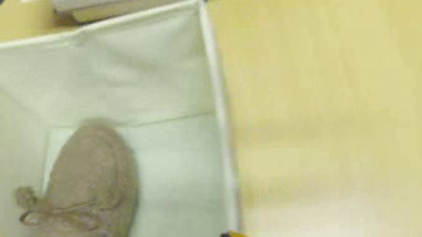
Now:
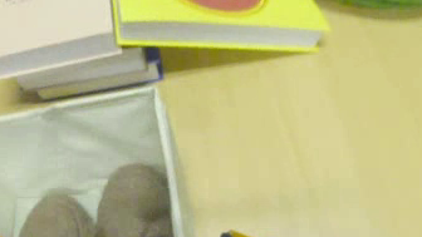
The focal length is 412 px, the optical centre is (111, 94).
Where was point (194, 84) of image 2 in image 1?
[241, 7]
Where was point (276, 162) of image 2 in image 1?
[329, 95]
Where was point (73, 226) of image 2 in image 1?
[111, 163]
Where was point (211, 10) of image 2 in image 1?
out of view
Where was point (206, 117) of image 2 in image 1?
[254, 43]
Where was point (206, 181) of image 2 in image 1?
[254, 110]
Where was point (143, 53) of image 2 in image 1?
out of view
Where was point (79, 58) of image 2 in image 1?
out of view
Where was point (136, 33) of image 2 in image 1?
out of view
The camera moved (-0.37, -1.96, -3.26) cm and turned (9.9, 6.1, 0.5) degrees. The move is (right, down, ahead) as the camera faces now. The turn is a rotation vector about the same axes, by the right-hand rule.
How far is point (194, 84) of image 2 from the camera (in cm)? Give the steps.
Same point in image 1: (241, 7)
Lens distortion: too large to triangulate
Depth ≈ 50.4 cm
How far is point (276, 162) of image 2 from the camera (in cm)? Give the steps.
Same point in image 1: (329, 95)
Lens distortion: too large to triangulate
Depth ≈ 40.7 cm
